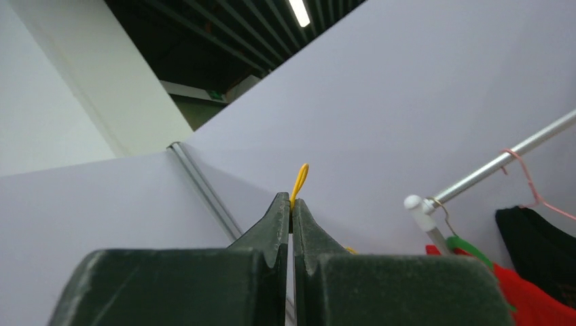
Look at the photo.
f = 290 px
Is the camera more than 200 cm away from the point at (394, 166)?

No

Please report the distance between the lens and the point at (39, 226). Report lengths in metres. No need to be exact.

Its depth is about 0.38 m.

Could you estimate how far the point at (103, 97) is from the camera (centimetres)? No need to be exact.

The point at (103, 97) sits about 104 cm away.

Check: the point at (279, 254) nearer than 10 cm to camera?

Yes

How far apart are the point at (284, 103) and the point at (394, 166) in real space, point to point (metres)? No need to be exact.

About 0.30 m.

